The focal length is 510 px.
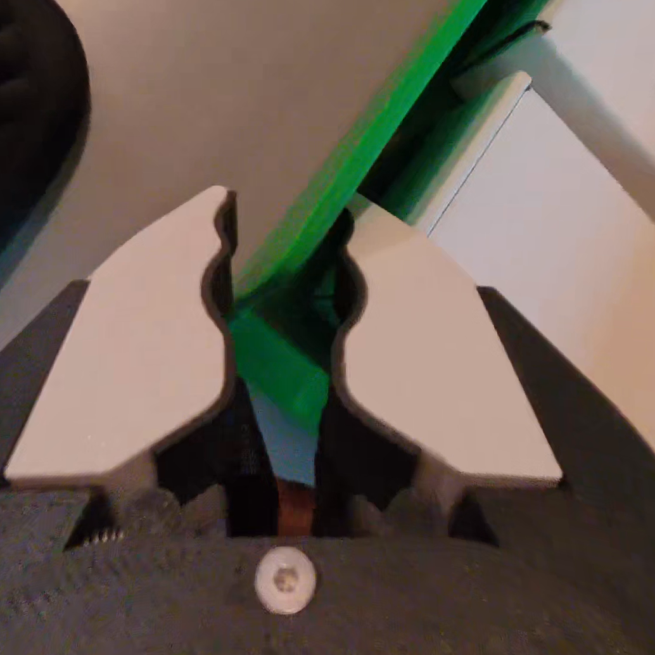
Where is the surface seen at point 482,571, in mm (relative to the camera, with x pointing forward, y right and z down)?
(58, 15, 23)

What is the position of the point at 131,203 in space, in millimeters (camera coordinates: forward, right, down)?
(173, -71, -46)

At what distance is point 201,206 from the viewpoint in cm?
11.2

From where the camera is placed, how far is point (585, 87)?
189mm

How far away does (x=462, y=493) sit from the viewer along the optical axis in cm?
7.2

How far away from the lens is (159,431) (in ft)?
0.23

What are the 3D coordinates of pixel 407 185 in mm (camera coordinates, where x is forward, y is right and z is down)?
(191, 30, -56)

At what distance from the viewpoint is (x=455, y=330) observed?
0.09 metres

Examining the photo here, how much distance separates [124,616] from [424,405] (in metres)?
0.04

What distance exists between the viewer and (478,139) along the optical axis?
0.557 feet

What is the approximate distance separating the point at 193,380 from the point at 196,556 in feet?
0.09

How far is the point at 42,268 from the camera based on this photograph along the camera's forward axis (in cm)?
16.3

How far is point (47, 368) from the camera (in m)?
0.08

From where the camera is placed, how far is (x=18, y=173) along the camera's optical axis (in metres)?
0.14
